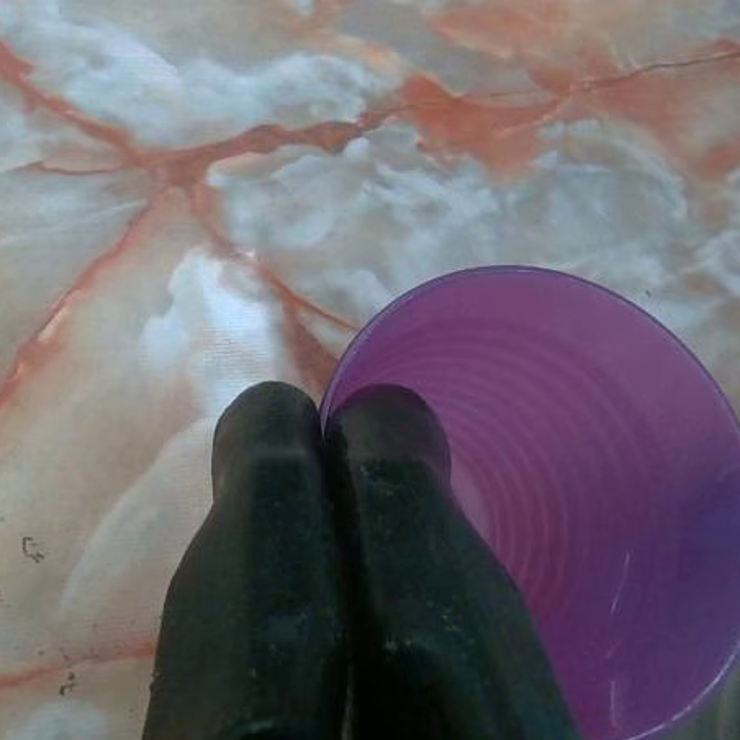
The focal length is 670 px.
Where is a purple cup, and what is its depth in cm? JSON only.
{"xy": [604, 475], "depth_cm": 13.0}
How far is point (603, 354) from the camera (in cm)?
11.9
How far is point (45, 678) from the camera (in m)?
0.155
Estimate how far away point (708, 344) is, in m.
0.227
